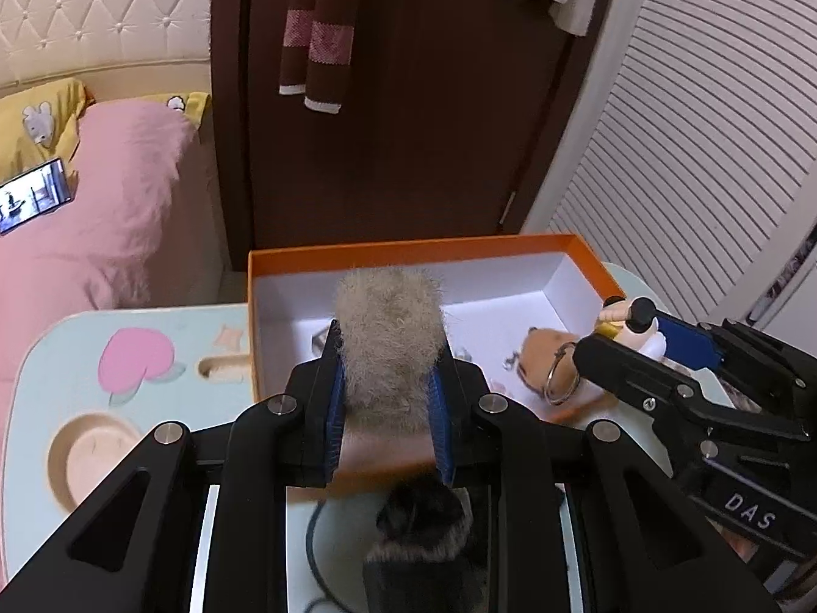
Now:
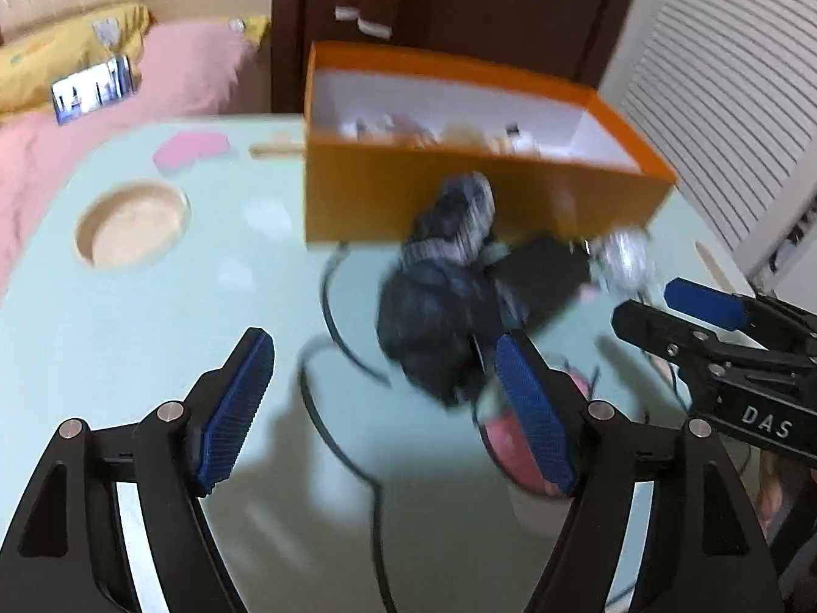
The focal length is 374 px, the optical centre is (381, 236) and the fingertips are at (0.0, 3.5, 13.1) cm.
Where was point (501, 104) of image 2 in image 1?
[470, 271]
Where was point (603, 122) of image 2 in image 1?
[579, 265]
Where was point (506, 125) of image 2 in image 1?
[475, 289]
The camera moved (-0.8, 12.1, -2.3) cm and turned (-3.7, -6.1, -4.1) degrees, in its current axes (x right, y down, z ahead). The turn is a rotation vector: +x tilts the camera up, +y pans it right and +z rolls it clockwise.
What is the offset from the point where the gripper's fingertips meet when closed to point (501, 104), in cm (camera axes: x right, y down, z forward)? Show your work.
In image 1: (470, 271)
Lens distortion: too large to triangulate
Estimated depth ≈ 28.0 cm
Right of the camera ≈ 9.7 cm
Down from the camera ≈ -10.7 cm
From the fingertips = (right, down, depth) - fingertips = (9.7, -10.7, 28.0) - (0.0, 3.5, 13.1) = (9.7, -14.2, 14.9) cm
Is that point where the fingertips would close? no
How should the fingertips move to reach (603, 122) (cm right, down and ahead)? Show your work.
In image 1: (579, 265)
Lens distortion: too large to triangulate
Estimated depth ≈ 26.8 cm
Right of the camera ≈ 18.9 cm
Down from the camera ≈ -9.8 cm
From the fingertips = (right, down, depth) - fingertips = (18.9, -9.8, 26.8) - (0.0, 3.5, 13.1) = (18.9, -13.3, 13.7) cm
Is that point where the fingertips would close? no
